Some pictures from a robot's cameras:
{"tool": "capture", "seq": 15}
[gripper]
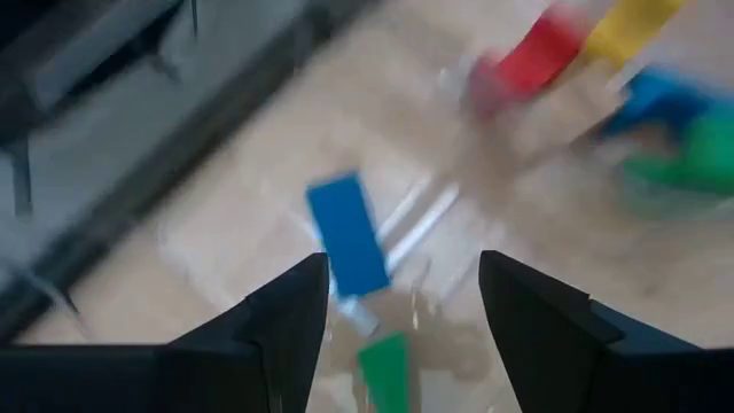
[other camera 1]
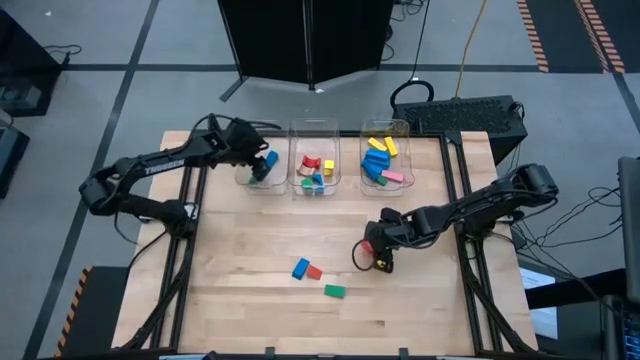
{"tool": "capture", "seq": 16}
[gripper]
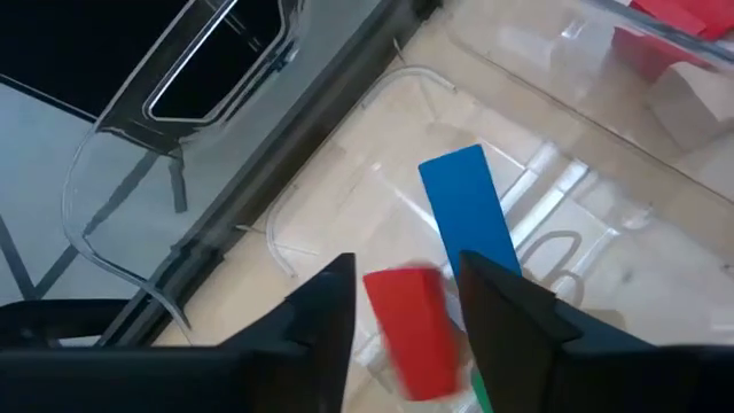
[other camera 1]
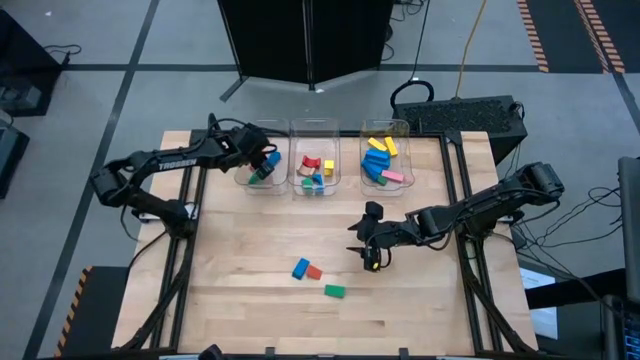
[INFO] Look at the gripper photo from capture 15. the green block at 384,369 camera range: 7.2 in.
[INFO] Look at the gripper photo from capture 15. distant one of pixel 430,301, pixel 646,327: Pixel 430,301.
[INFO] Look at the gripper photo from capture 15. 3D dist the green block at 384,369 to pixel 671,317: 6.3 in.
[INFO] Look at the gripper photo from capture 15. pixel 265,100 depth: 9.7 in.
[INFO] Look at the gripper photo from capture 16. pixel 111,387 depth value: 1.4 in.
